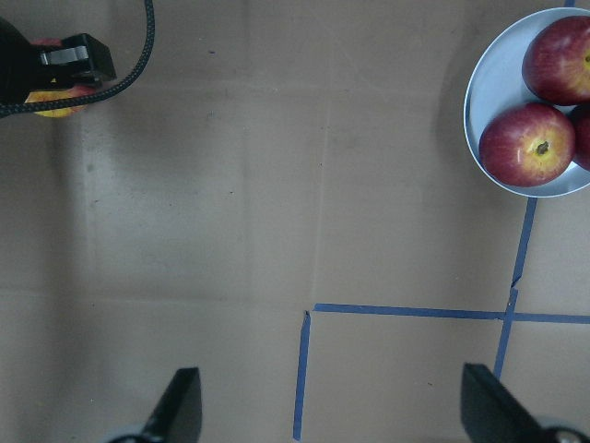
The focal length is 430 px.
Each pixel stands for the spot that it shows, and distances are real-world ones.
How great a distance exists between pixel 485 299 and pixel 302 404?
0.25m

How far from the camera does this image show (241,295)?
19.26 inches

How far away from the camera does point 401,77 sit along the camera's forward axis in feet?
1.42

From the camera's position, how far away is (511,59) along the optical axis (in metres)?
0.42

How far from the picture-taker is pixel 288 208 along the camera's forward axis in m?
0.46

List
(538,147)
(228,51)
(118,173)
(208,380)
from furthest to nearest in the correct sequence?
(208,380), (118,173), (228,51), (538,147)

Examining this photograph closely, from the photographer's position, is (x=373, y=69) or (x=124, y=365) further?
(x=124, y=365)

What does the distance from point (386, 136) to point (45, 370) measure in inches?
18.89

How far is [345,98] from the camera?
43.6cm

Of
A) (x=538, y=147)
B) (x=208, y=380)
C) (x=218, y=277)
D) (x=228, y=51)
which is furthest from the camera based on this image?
(x=208, y=380)

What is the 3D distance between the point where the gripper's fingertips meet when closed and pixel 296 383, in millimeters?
386

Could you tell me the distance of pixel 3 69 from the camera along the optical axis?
27.1 cm

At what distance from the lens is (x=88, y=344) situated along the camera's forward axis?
50.1 centimetres

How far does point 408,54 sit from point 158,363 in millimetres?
442

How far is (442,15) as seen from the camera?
0.42 m

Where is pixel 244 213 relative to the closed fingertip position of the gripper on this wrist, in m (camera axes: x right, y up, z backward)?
(-0.068, 0.068, -0.304)

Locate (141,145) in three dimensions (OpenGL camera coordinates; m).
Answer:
(-0.161, 0.081, -0.445)

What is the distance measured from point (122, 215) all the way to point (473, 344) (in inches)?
16.99

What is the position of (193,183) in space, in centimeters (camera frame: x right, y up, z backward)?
(-11.0, 4.2, -45.5)

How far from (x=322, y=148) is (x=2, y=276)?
1.259 ft

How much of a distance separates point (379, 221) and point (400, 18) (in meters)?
0.20

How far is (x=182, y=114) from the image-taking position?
1.436ft

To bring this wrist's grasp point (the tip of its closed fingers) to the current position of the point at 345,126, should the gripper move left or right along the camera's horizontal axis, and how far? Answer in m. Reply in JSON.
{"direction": "right", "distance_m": 0.039}

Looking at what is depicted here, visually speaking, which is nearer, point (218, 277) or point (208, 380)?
point (218, 277)

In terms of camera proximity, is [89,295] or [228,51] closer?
[228,51]

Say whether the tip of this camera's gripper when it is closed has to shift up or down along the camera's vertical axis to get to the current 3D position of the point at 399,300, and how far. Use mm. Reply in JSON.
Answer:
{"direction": "down", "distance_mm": 32}

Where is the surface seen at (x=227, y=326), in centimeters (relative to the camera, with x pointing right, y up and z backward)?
(-8.0, -12.0, -49.9)
